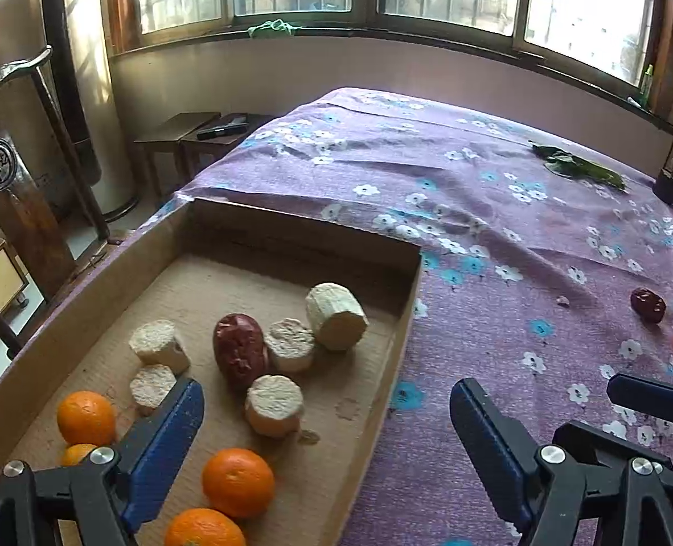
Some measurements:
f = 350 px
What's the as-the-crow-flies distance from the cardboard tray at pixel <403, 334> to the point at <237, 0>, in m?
1.768
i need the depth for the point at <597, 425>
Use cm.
17.5
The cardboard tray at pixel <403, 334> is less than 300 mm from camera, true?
yes
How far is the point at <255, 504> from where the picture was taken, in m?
0.126
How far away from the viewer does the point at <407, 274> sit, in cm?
25.1
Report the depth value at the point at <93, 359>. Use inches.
7.7
